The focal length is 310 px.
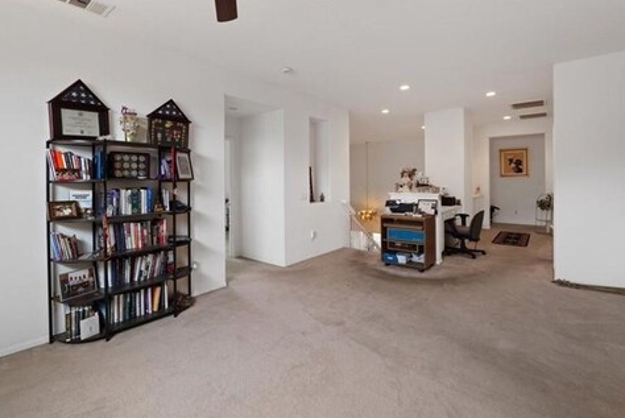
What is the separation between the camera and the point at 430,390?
79.0 inches

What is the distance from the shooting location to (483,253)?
5253 millimetres

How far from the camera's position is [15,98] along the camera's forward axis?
235 cm

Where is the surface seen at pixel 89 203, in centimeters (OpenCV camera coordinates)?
(-198, -6, 271)

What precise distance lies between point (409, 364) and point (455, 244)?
4.15 m

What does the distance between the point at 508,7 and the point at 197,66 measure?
10.2ft

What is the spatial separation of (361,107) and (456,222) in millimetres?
2804

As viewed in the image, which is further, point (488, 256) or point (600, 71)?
point (488, 256)

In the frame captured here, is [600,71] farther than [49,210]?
Yes

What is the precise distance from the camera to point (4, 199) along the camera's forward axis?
2364 millimetres

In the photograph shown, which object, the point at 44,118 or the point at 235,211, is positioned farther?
the point at 235,211

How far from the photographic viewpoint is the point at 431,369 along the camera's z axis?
7.28 ft

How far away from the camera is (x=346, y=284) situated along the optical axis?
398cm

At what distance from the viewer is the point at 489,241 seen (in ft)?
20.7

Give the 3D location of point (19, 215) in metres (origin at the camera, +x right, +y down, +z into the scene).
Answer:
(-2.32, 0.04, 2.44)

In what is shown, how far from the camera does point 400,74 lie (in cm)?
392

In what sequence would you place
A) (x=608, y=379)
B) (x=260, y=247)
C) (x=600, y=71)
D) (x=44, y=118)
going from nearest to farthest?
1. (x=608, y=379)
2. (x=44, y=118)
3. (x=600, y=71)
4. (x=260, y=247)

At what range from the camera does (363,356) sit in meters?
2.40

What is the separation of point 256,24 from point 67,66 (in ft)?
5.52

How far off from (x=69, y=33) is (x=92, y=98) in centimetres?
57

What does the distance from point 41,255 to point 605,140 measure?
229 inches

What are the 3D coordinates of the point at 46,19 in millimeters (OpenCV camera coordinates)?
(-2239, -1607, 2436)

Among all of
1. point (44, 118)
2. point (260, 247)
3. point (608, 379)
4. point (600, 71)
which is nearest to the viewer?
point (608, 379)
